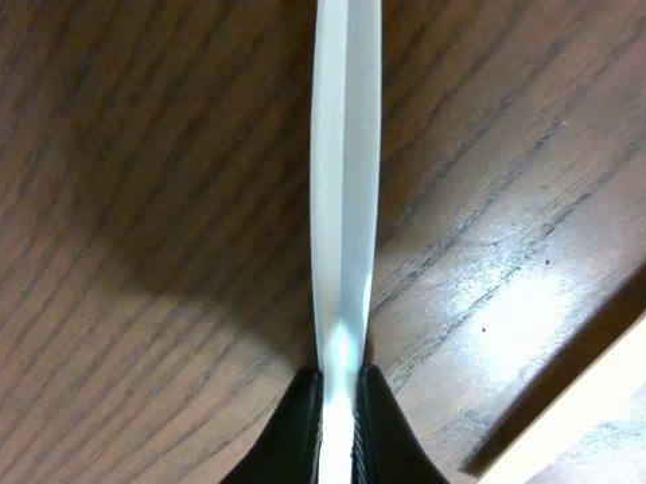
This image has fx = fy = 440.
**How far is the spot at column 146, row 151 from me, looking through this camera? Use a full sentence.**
The camera sees the spot at column 146, row 151 at a depth of 7.9 centimeters.

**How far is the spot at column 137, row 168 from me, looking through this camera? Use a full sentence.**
The camera sees the spot at column 137, row 168 at a depth of 8.1 centimeters.

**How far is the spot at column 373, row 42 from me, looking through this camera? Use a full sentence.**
The camera sees the spot at column 373, row 42 at a depth of 6.7 centimeters.

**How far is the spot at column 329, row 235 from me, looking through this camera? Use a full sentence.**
The camera sees the spot at column 329, row 235 at a depth of 8.1 centimeters.

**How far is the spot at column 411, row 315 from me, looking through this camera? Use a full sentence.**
The camera sees the spot at column 411, row 315 at a depth of 9.0 centimeters.

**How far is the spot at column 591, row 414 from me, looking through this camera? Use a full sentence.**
The camera sees the spot at column 591, row 414 at a depth of 9.6 centimeters.

